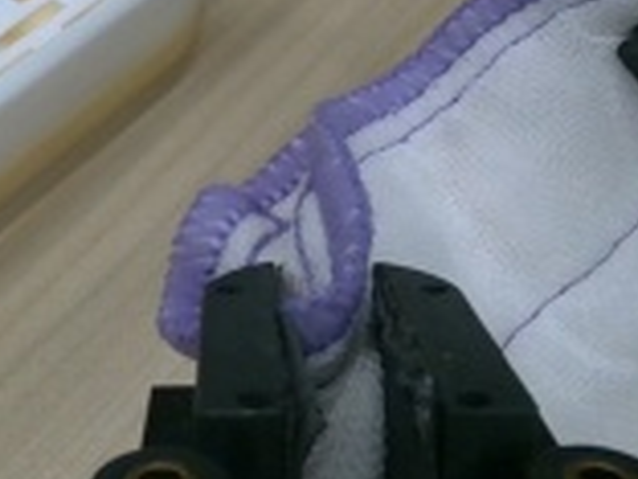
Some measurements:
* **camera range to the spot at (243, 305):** 3.7 in.
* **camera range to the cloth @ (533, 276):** 4.7 in.
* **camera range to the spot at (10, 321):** 6.8 in.
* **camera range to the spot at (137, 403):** 6.5 in.
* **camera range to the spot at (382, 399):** 3.7 in.
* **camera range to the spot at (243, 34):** 9.2 in.
